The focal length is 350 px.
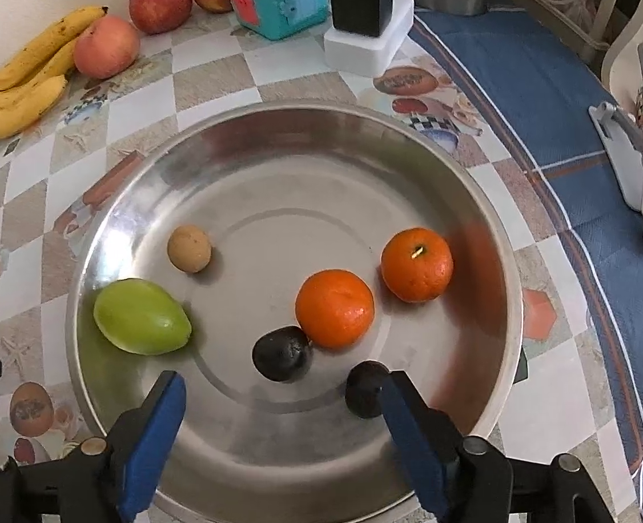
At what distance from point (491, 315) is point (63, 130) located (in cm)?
38.3

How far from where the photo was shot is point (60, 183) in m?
0.234

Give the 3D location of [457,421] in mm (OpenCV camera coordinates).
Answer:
(64, 71, 140)

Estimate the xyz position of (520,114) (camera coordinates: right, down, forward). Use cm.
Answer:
(16.3, -12.0, 23.4)

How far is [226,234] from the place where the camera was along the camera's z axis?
0.668 ft

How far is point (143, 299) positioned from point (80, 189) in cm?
14.7

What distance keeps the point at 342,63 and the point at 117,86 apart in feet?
0.716

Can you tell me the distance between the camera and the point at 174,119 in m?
0.245

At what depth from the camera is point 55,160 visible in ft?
0.802

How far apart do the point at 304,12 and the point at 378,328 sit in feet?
0.913

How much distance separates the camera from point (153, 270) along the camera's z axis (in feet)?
0.638

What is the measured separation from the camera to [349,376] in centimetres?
15.6

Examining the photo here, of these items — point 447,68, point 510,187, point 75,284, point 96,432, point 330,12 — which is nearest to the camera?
point 96,432

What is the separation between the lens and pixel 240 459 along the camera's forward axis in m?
0.155

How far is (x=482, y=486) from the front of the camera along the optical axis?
0.058 m

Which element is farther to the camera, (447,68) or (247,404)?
(447,68)

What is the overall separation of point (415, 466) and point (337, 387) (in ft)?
0.306

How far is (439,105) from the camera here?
236 mm

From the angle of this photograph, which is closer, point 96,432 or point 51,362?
point 96,432

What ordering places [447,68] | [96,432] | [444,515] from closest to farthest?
[444,515] < [96,432] < [447,68]

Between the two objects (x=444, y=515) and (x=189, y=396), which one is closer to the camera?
(x=444, y=515)

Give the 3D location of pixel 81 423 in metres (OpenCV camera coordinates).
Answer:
(-0.146, 0.100, 0.162)

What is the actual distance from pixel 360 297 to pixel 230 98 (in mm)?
192
